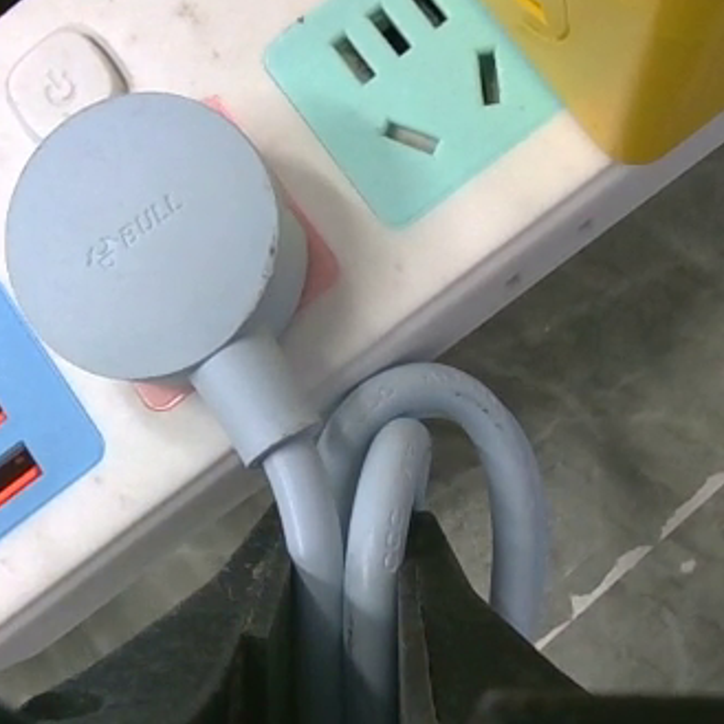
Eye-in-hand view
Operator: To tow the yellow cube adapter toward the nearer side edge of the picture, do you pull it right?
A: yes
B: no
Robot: A: yes
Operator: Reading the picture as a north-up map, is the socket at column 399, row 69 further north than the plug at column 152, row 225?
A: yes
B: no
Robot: A: yes
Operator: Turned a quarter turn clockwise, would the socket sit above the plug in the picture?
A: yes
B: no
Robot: B: no
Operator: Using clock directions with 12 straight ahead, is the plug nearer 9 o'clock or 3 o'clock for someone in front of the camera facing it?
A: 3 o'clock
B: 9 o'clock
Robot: A: 3 o'clock
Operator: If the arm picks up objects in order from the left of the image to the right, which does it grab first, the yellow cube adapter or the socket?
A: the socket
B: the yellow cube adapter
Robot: A: the socket
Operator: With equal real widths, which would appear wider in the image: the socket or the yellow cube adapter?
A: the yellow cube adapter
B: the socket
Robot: A: the yellow cube adapter
